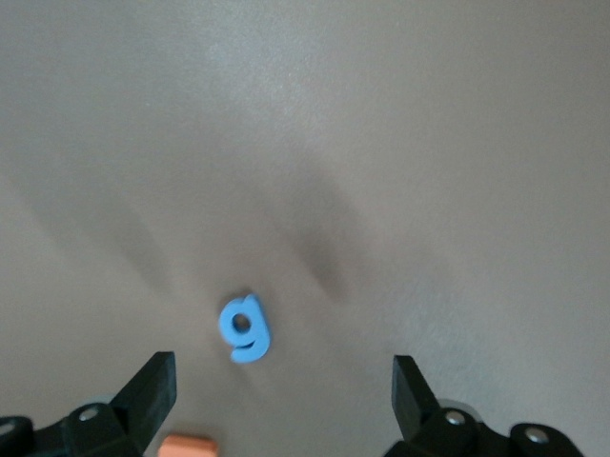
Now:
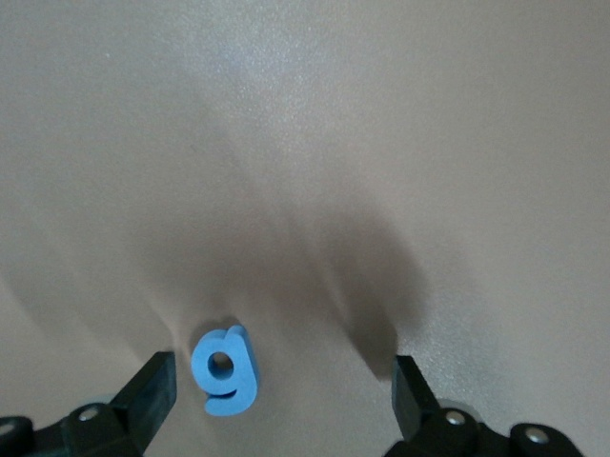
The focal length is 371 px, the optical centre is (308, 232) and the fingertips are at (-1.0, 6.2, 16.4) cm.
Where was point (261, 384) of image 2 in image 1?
[273, 337]
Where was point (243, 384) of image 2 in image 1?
[259, 338]
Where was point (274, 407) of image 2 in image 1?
[283, 356]
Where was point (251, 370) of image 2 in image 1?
[264, 327]
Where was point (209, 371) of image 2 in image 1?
[232, 329]
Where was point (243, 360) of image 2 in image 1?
[258, 319]
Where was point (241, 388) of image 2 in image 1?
[257, 341]
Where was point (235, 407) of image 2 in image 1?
[253, 355]
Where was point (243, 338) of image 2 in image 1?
[257, 303]
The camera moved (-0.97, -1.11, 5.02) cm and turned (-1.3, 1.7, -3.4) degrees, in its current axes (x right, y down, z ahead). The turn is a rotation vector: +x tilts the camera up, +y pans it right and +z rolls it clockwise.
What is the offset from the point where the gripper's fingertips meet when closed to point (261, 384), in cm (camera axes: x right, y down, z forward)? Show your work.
In image 1: (273, 337)
Lens distortion: small
Corrected for the turn = (273, 337) rotated by (1.3, -1.7, 3.4) degrees = (256, 326)
Parallax in y = 326 − 384 = -58 px
Pixels from centre = 326 − 232 = 94 px
Depth = (focal length × move down − pixels from centre × move ahead) ÷ parallax = (371 × (-1.11) − 94 × 5.02) ÷ (-58) = (-411.81 − 471.88) ÷ (-58) = -883.69 ÷ (-58) = 15.2 cm
Right of the camera = (x − centre x) × depth ÷ focal length = (261 − 308) × 15.2 ÷ 371 = -1.9 cm
Down from the camera = (y − centre y) × depth ÷ focal length = (384 − 232) × 15.2 ÷ 371 = 6.2 cm
From the fingertips = (right, down, depth) − fingertips = (-1.9, 6.2, 15.2) − (-1.0, 6.2, 16.4) = (-0.9, 0.0, -1.2) cm
If I closed now, would that point be between the fingertips? yes
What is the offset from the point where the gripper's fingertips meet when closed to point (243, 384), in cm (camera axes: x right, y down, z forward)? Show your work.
In image 1: (259, 338)
Lens distortion: small
Corrected for the turn = (259, 338) rotated by (1.3, -1.7, 3.4) degrees = (242, 326)
Parallax in y = 326 − 384 = -58 px
Pixels from centre = 326 − 232 = 94 px
Depth = (focal length × move down − pixels from centre × move ahead) ÷ parallax = (371 × (-1.11) − 94 × 5.02) ÷ (-58) = (-411.81 − 471.88) ÷ (-58) = -883.69 ÷ (-58) = 15.2 cm
Right of the camera = (x − centre x) × depth ÷ focal length = (243 − 308) × 15.2 ÷ 371 = -2.7 cm
Down from the camera = (y − centre y) × depth ÷ focal length = (384 − 232) × 15.2 ÷ 371 = 6.2 cm
From the fingertips = (right, down, depth) − fingertips = (-2.7, 6.2, 15.2) − (-1.0, 6.2, 16.4) = (-1.7, 0.0, -1.2) cm
If I closed now, would that point be between the fingertips? yes
